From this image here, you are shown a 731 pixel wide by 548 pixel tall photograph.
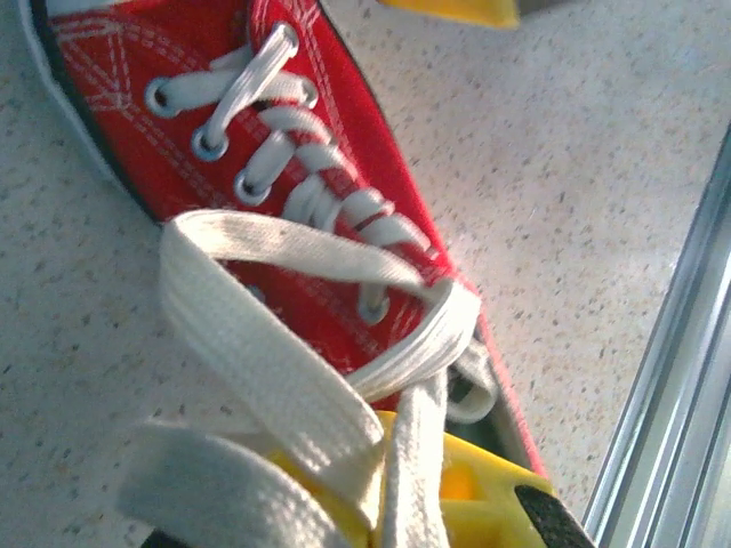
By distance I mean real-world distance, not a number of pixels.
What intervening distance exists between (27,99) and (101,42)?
46mm

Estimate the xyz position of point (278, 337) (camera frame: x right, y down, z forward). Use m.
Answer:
(-0.013, 0.010, 0.067)

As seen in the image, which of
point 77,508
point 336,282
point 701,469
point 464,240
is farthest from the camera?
point 701,469

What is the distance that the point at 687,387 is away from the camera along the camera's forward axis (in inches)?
10.49

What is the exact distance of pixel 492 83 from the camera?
0.702 feet

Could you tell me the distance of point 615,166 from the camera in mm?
248

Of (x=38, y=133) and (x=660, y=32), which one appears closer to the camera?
(x=38, y=133)

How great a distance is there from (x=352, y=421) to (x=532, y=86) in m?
0.215

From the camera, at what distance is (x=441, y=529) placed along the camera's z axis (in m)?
0.058

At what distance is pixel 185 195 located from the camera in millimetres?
118

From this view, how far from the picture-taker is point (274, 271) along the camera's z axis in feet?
0.387

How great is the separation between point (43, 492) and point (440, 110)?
203 millimetres

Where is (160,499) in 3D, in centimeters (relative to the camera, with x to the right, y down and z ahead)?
(-2.6, 2.8, 5.5)

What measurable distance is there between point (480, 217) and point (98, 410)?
0.168m

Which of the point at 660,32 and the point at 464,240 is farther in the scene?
the point at 660,32

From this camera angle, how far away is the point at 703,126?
0.287 metres

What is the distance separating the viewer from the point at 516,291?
0.700ft

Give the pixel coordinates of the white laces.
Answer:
(262,354)
